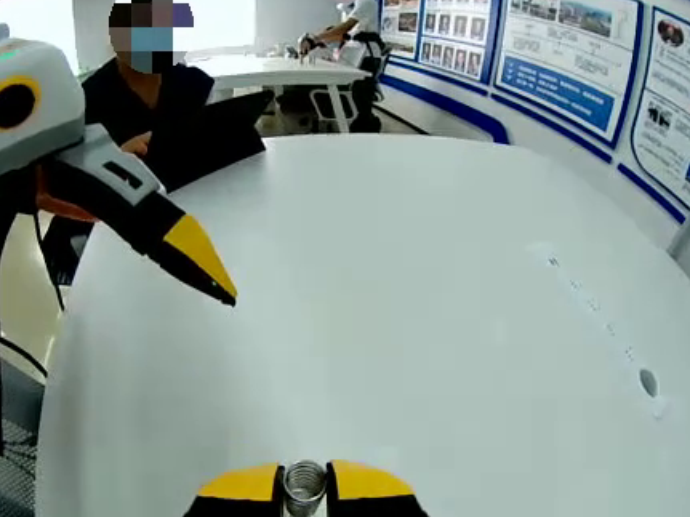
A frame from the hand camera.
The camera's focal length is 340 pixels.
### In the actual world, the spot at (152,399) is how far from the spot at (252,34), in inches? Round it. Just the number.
175

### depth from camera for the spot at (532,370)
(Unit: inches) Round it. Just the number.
10

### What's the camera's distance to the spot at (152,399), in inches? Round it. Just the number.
8

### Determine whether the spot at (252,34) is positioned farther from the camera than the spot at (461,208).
Yes

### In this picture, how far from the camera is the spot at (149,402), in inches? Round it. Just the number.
8

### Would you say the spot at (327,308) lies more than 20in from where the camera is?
No

